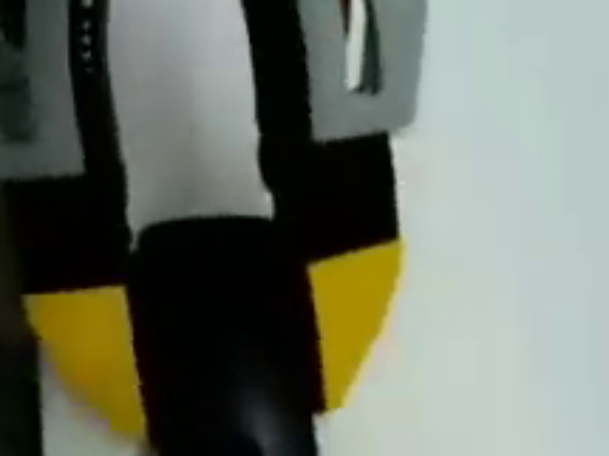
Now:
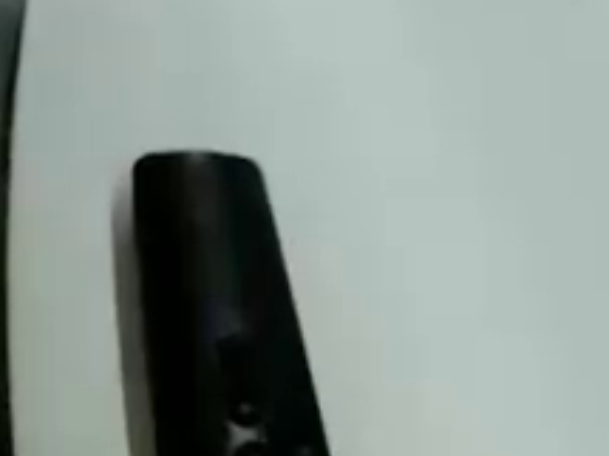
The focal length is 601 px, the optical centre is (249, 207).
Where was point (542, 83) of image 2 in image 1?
[589, 139]
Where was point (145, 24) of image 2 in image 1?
[184, 7]
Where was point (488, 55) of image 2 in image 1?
[541, 97]
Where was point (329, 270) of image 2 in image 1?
hidden
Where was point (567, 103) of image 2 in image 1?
out of view
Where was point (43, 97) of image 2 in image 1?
hidden
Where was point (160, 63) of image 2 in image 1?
[196, 61]
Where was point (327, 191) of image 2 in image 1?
hidden
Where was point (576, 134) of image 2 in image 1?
out of view
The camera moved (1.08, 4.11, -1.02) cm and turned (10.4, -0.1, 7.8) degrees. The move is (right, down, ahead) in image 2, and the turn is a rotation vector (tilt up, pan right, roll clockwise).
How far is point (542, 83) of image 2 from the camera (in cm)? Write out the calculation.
Same point in image 1: (589, 139)
Lens distortion: too large to triangulate
Depth by eye ≈ 20.6 cm
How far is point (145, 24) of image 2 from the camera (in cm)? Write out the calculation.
Same point in image 1: (184, 7)
Lens distortion: too large to triangulate
Depth by eye ≈ 22.0 cm
